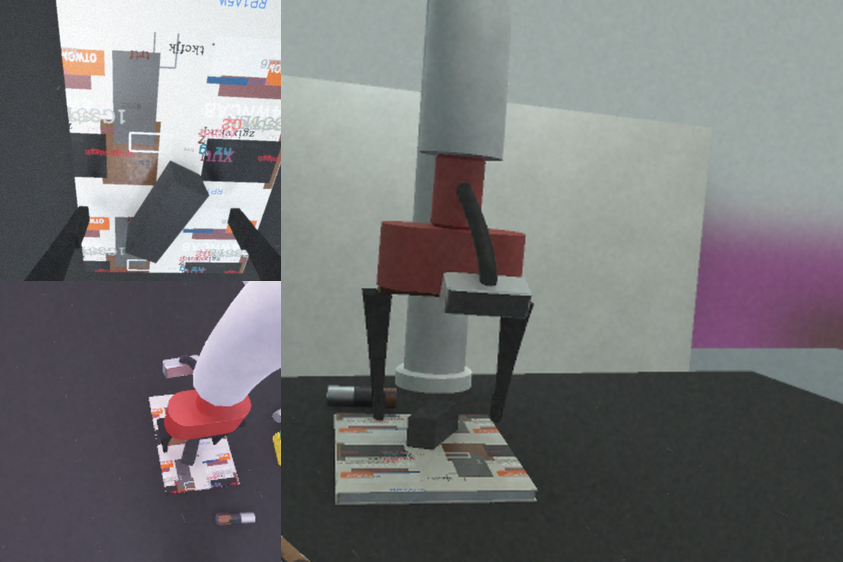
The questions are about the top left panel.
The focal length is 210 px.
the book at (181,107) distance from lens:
5.3 in.
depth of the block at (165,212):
5.2 in.
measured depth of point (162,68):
4.9 in.
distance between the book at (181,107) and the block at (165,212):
2.7 in.
